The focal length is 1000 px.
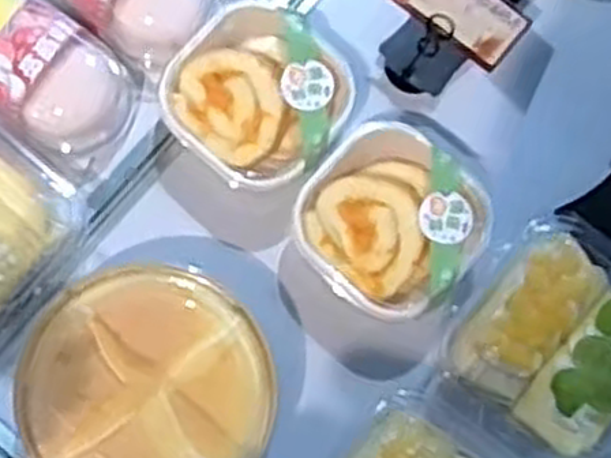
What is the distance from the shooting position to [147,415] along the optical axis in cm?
60.2

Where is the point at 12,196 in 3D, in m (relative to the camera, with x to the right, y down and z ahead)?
(-0.188, -0.021, 0.632)

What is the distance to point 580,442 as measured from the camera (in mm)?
655

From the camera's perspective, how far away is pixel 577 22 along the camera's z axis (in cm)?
74.3

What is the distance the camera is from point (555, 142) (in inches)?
28.55

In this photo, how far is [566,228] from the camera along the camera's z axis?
678 millimetres

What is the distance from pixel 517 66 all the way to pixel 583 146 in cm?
7.4

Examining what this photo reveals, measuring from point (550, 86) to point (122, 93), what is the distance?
0.306m

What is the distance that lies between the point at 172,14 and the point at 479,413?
1.114ft

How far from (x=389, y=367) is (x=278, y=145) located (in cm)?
16.9

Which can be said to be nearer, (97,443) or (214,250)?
(97,443)

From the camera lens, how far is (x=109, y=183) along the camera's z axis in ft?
2.275

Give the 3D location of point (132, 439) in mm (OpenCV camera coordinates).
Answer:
(-105, 128, 600)

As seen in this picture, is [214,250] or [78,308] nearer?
[78,308]

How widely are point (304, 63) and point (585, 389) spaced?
0.276 m

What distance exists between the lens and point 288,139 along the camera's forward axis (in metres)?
0.680

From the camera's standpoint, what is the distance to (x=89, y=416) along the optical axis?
1.966 ft

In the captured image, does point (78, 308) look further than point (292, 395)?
No

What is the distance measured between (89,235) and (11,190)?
7.4cm

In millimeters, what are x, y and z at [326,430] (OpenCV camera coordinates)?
(14, 137, 681)

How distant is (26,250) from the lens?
63.6cm
